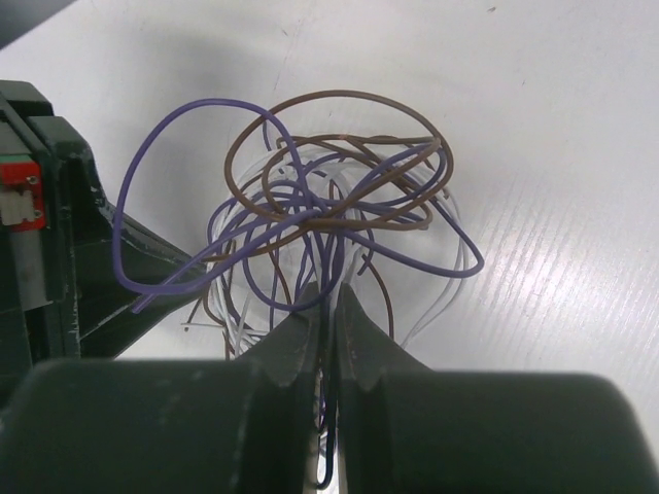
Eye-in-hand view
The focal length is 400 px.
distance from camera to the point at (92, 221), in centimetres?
Estimated at 13.2 centimetres.
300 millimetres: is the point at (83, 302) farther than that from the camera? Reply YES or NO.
NO
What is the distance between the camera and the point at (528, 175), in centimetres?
Estimated at 18.0 centimetres.
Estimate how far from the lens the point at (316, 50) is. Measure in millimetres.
The camera is 203 millimetres from the point at (316, 50).
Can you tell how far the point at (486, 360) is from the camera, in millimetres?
187 millimetres from the camera.
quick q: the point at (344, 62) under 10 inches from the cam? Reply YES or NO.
YES
